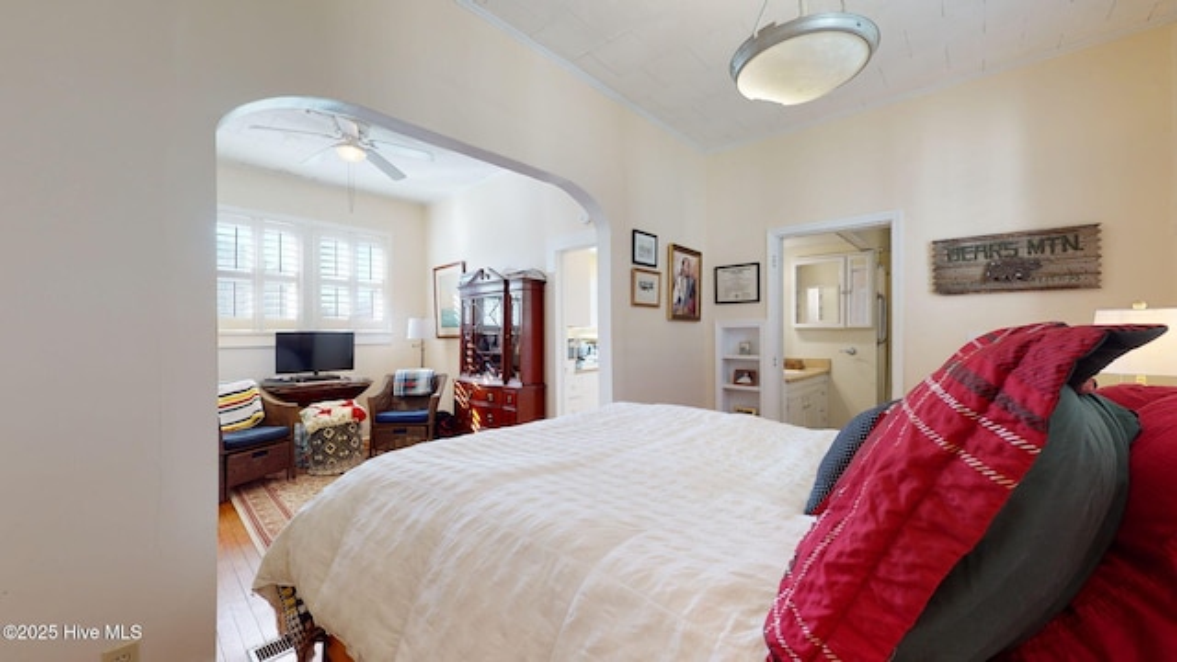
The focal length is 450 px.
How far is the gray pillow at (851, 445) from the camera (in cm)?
113.9
